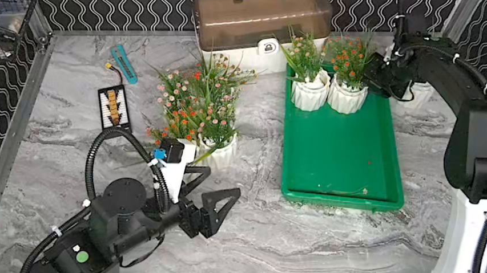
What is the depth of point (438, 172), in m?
0.964
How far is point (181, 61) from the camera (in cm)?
116.9
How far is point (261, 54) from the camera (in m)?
1.019
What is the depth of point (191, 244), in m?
0.860
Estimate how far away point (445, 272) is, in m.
0.653
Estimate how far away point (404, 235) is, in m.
0.870
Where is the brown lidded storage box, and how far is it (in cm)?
(248, 17), 96.8 cm
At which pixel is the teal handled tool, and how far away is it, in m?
(131, 72), 1.128 m
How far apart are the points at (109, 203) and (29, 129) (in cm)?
57.2
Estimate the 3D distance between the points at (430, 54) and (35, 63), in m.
1.019
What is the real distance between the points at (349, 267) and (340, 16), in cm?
67.8
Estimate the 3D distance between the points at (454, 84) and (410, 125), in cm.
41.4
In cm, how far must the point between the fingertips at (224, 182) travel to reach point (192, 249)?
22.2
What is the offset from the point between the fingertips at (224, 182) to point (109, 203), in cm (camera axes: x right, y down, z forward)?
-15.0, -1.3, -16.7
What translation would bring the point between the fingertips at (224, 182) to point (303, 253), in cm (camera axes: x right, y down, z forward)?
15.7, 17.5, 12.9
